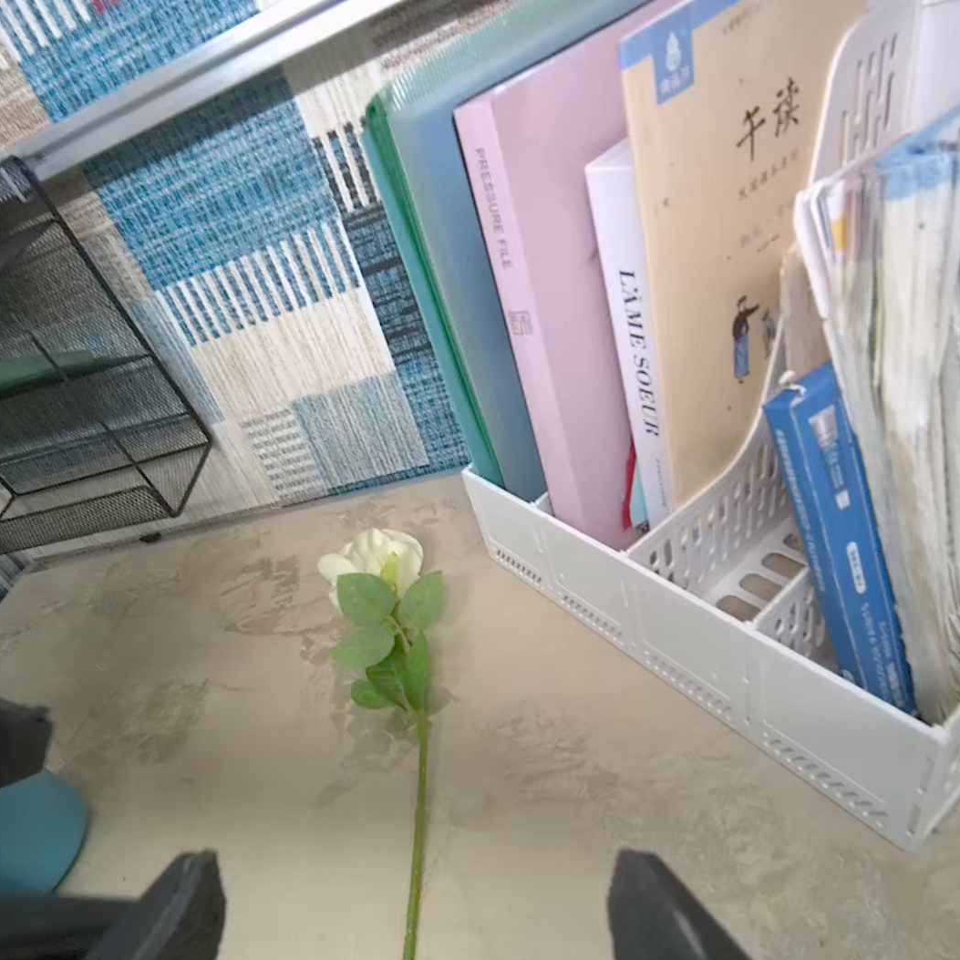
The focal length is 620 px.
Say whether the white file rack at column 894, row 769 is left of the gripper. No
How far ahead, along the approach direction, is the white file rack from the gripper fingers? About 137mm
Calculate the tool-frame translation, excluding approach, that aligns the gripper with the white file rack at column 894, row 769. Right: 207mm, then down: 113mm
